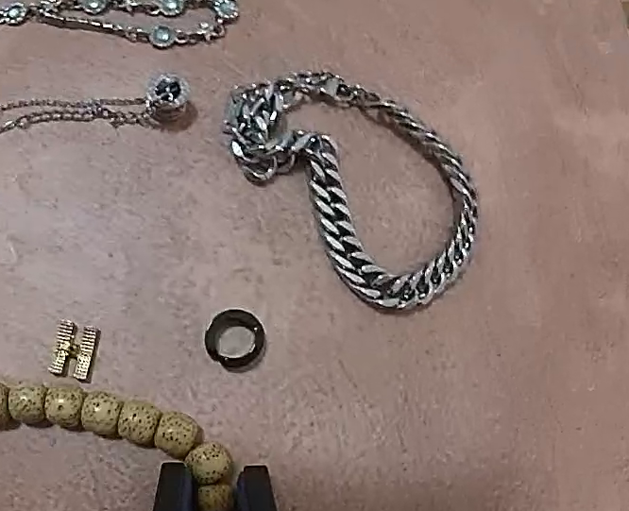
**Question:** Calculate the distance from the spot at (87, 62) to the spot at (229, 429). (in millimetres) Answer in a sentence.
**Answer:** The distance from the spot at (87, 62) to the spot at (229, 429) is 99 millimetres.

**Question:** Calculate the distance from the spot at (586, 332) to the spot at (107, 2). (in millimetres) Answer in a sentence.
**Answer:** The distance from the spot at (586, 332) to the spot at (107, 2) is 160 millimetres.

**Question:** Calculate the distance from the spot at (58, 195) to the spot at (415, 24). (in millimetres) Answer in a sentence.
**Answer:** The distance from the spot at (58, 195) to the spot at (415, 24) is 112 millimetres.

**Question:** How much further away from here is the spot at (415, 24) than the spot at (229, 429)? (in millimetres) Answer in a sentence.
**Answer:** Relative to the camera, the spot at (415, 24) is deeper than the spot at (229, 429) by 40 millimetres.

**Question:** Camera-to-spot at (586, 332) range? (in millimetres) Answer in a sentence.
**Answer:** The distance between the lens and the spot at (586, 332) is 151 millimetres.

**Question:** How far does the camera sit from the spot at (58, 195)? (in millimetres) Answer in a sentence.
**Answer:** The spot at (58, 195) has a depth from the camera of 129 millimetres.

